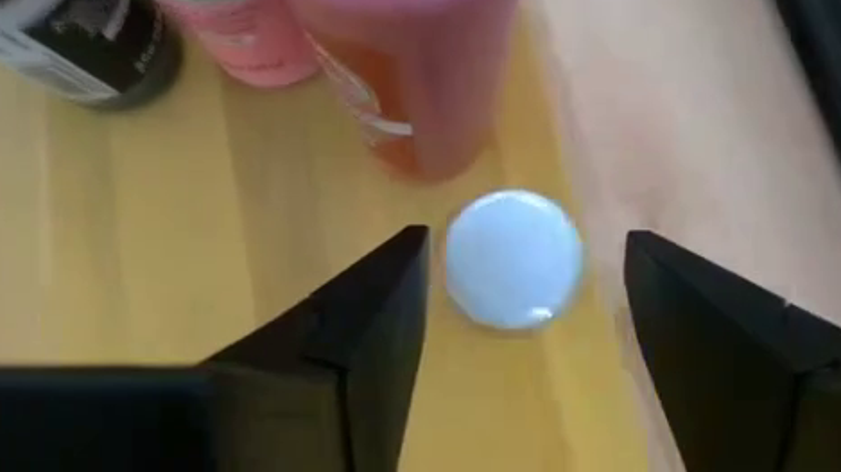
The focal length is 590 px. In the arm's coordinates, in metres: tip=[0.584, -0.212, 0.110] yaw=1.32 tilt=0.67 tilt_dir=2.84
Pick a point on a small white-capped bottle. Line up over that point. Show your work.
Small white-capped bottle: at (513, 257)
Going straight down, the gripper lands at: (528, 256)
Offset right in the picture ≈ -0.002 m
Offset up in the picture ≈ 0.000 m
Picture right, in the arm's axes = (cos(yaw), sin(yaw)) = (cos(1.32), sin(1.32)) = (0.248, 0.969)
Picture up, in the arm's axes = (-sin(yaw), cos(yaw)) = (-0.969, 0.248)
Move = offset right × picture right + offset up × picture up = -0.002 × (0.248, 0.969) + 0.000 × (-0.969, 0.248) = (0.000, -0.002) m
New position = tip + move = (0.584, -0.212) + (0.000, -0.002) = (0.584, -0.214) m
Length of the move = √(0.000² + (-0.002)²) = 0.002 m
Lined up to begin with (within 0.02 m)? 0.002 < 0.02, so yes
